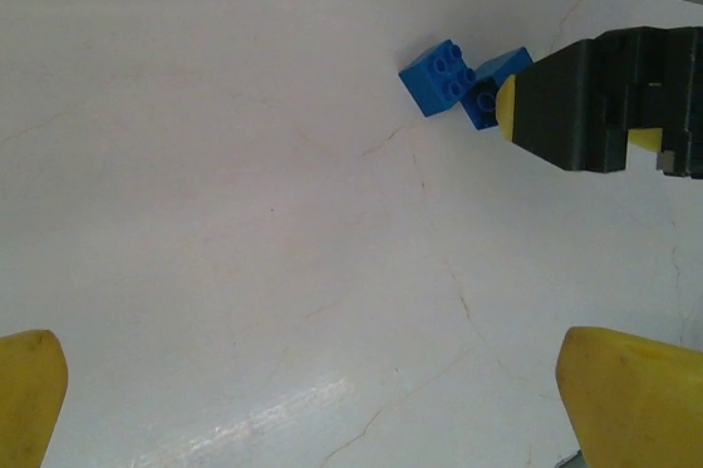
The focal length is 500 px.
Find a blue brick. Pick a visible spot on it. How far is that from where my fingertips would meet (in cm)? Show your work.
Where the fingertips would meet: at (310, 354), depth ≈ 9.4 cm
Blue brick: at (440, 78), depth ≈ 27.9 cm
Forward = object depth - fingertip depth = 27.9 - 9.4 = 18.5 cm
Right of the fingertips ≈ 7.7 cm
Down from the fingertips ≈ -8.7 cm
Straight-line distance = √(forward² + right² + down²) = √(18.5² + 7.7² + (-8.7)²) = 21.8 cm
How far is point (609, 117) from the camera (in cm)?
21.7
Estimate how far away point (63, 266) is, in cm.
19.5
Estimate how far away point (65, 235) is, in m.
0.20
